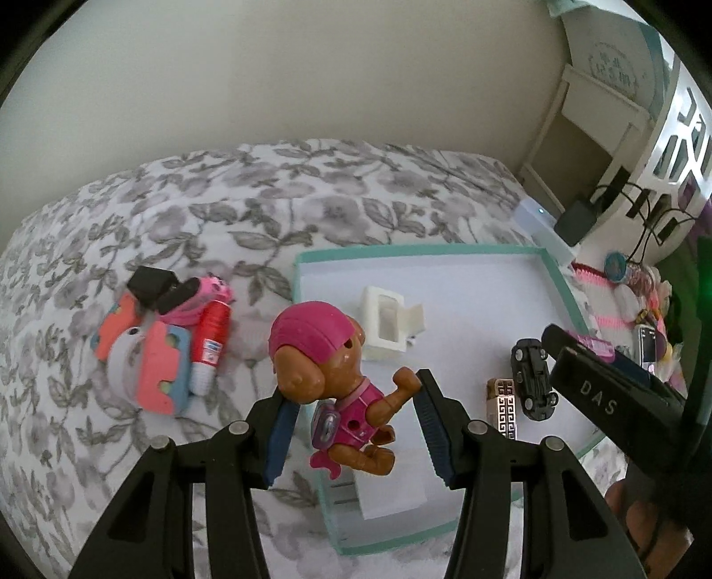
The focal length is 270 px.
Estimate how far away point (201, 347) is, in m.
0.181
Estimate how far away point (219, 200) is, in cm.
29.0
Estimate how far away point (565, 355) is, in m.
0.096
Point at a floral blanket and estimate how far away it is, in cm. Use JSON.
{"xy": [236, 214], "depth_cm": 27.3}
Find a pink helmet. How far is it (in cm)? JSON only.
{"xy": [317, 328], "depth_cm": 9.3}
